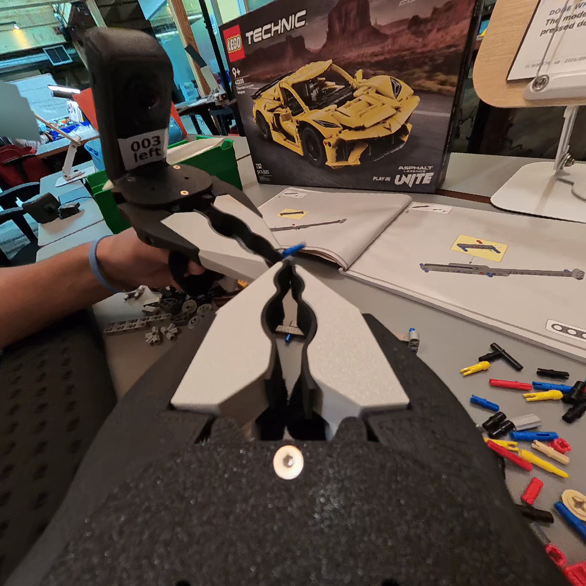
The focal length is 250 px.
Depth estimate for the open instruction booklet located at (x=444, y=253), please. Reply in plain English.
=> About 11.2 inches from the camera.
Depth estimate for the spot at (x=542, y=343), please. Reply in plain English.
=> About 7.6 inches from the camera.
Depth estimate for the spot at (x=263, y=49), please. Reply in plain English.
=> About 15.7 inches from the camera.
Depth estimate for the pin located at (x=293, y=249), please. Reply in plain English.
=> About 7.1 inches from the camera.
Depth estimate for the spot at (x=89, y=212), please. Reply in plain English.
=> About 27.3 inches from the camera.
